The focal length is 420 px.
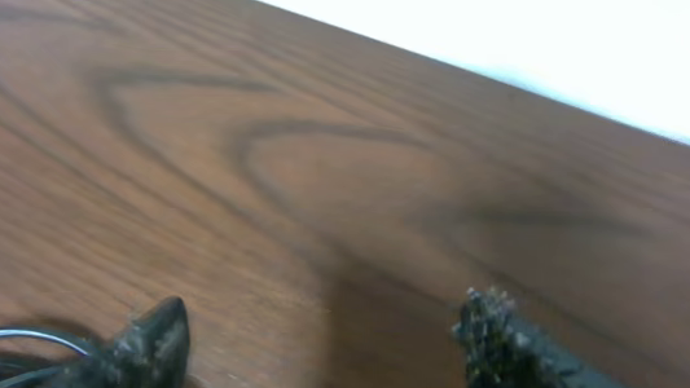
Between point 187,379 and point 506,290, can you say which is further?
point 506,290

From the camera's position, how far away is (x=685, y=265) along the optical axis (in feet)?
0.640

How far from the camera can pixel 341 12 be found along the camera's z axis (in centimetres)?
25.8

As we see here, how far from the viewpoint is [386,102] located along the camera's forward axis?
0.230m

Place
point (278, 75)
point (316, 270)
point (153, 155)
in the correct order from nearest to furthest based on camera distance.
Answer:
point (316, 270)
point (153, 155)
point (278, 75)

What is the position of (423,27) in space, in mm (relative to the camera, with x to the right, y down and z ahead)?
(46, -97, 247)

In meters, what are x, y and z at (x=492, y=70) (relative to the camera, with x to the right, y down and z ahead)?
(0.085, -0.072, 0.249)

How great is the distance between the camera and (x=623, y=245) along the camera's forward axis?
19.8 cm

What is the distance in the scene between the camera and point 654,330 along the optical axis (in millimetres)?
180

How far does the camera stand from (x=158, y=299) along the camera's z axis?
17.2 cm

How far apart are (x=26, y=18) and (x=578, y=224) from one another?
337 millimetres

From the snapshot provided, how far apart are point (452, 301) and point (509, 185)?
0.222 ft

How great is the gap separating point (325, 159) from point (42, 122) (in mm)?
153

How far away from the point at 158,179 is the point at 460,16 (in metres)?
0.182

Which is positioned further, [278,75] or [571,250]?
[278,75]

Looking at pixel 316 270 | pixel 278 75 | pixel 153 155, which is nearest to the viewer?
pixel 316 270

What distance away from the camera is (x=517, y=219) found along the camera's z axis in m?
0.200

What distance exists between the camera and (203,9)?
0.856 feet

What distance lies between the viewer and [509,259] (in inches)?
7.49

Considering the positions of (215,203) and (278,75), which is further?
(278,75)

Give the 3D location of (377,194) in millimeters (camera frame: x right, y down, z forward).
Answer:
(15, 0, 202)

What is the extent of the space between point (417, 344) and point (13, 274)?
17.5cm

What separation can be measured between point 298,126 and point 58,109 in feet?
0.430
